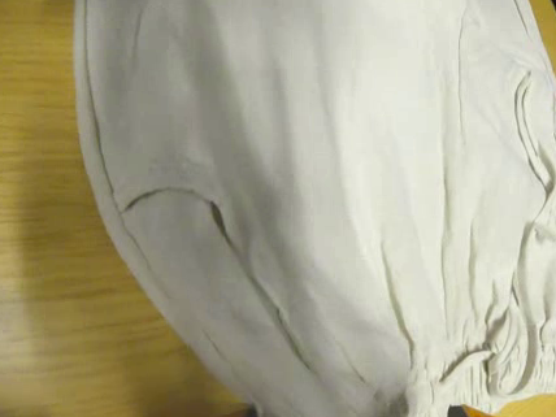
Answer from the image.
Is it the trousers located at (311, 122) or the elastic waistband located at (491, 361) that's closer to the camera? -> trousers
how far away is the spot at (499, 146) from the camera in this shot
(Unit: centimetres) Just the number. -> 24.7
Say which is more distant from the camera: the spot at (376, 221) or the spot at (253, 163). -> spot at (376, 221)
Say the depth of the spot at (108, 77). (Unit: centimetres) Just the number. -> 12.9
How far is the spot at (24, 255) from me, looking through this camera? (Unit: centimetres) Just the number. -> 10.9
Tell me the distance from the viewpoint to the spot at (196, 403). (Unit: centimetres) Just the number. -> 12.8
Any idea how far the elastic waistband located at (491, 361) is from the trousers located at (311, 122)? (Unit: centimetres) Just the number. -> 17.6
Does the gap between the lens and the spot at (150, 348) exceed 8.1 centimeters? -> Yes
